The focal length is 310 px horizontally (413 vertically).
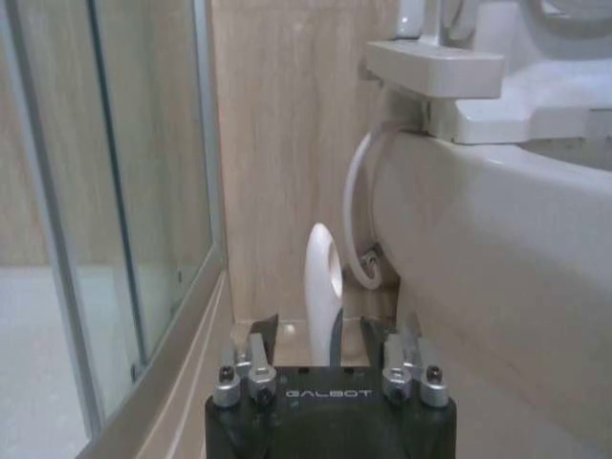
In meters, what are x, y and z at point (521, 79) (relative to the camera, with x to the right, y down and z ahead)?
(0.297, -0.162, 0.419)

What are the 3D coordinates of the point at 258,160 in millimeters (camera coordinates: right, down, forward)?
(-110, -128, 697)

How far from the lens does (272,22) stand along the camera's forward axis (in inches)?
26.06

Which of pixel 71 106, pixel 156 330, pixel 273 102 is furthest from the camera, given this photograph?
pixel 273 102

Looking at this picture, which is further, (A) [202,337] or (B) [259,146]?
(B) [259,146]

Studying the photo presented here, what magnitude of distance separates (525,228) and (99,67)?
45.8 centimetres

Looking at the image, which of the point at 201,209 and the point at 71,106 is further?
the point at 201,209

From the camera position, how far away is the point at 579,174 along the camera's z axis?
0.243 metres

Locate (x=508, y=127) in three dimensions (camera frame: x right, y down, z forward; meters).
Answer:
(0.250, -0.101, 0.379)

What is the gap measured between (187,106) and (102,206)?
30.2 centimetres

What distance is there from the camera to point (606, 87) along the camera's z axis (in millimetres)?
397

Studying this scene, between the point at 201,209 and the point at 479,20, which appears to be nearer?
the point at 479,20

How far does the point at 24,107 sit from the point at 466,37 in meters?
0.491

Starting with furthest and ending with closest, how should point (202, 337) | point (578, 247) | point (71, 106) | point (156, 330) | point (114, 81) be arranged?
1. point (202, 337)
2. point (156, 330)
3. point (114, 81)
4. point (71, 106)
5. point (578, 247)

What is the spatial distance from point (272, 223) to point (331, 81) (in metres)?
0.273

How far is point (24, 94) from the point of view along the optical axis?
248 millimetres

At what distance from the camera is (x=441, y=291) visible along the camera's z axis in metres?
0.403

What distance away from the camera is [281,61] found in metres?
0.673

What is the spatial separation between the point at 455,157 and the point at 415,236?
0.120 m

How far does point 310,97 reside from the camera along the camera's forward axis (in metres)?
0.685

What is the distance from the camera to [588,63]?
427 millimetres

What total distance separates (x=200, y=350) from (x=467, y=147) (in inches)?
19.65

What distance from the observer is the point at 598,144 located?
1.270 feet
